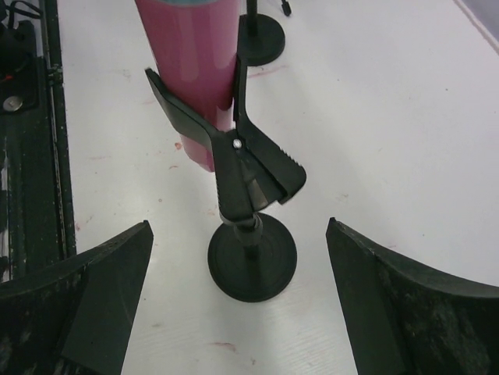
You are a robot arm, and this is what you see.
Do you know how far the fingertips are from the pink microphone in cm?
8.7
Estimate the left/right move needed to align the gripper with the round-base stand at (252, 275). Use cm.
right: 0.7
Given the gripper's current pointing direction, how far ahead of the fingertips is the round-base stand at (252, 275) in cm?
7.3
